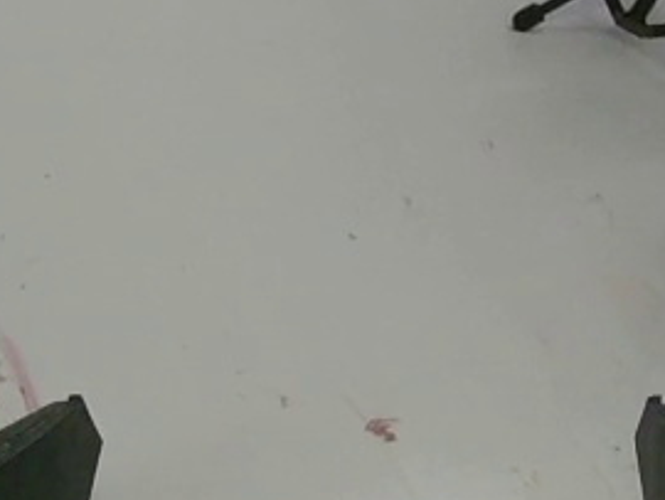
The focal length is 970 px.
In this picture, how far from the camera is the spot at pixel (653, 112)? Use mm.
685 mm
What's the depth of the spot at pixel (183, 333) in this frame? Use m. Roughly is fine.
0.47 m
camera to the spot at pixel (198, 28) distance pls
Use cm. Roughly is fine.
62 cm
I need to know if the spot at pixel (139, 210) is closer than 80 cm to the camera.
yes
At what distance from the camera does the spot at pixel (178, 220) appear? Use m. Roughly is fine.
0.52 m
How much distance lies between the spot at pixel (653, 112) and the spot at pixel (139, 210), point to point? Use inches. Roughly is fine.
15 in
